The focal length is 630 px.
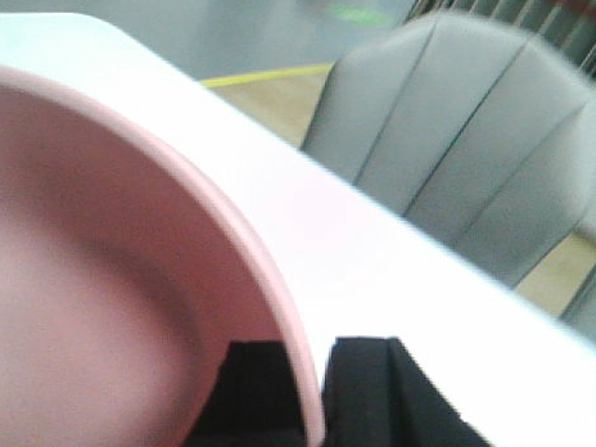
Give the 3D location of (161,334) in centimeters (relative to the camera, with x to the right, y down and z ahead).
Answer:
(-3.3, 2.7, 15.3)

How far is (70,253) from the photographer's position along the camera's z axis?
15.5 centimetres

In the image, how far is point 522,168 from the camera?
103.9 centimetres

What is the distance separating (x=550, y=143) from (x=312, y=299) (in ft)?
2.156

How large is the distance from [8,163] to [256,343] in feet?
0.225

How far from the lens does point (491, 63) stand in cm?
109.5

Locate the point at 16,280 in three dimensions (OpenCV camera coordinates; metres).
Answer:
(-0.070, 0.014, 0.157)

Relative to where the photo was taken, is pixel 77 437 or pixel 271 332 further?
pixel 77 437

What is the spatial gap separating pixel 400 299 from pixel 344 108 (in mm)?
579

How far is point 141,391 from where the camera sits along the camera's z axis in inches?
6.09

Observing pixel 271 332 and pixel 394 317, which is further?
pixel 394 317

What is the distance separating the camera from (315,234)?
0.611 metres

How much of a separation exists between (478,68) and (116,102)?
26.69 inches

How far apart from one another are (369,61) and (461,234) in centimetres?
33.9

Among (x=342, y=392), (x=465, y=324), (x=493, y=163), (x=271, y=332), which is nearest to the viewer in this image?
(x=342, y=392)

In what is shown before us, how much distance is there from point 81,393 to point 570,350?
571 millimetres

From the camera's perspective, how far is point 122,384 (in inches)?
6.14

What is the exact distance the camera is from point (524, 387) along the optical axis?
54.4 centimetres

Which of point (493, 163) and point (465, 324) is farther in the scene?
point (493, 163)

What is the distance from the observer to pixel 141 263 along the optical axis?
15.1 cm

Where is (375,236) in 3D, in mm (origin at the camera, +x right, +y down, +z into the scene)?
(80, 14, 652)

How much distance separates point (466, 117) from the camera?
111.5 centimetres

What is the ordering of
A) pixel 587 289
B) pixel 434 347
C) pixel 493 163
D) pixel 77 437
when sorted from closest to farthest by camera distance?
pixel 77 437 < pixel 434 347 < pixel 587 289 < pixel 493 163
